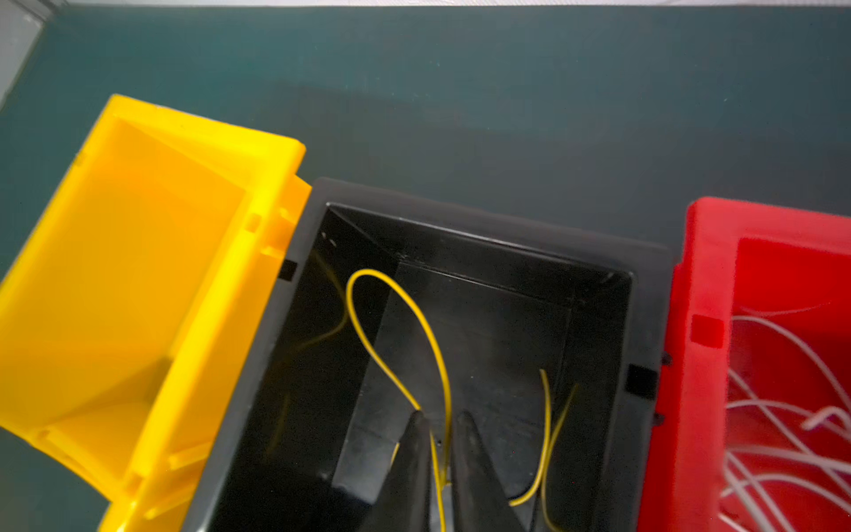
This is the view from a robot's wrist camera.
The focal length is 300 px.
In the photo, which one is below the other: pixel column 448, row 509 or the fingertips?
Pixel column 448, row 509
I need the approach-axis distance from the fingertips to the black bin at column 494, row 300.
73 millimetres
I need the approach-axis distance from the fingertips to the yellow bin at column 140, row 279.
84 millimetres
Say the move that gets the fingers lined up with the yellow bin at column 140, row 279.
Left by 171 millimetres; up by 2 millimetres
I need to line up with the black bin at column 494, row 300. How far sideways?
Right by 31 millimetres
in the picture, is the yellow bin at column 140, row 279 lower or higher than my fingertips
Higher
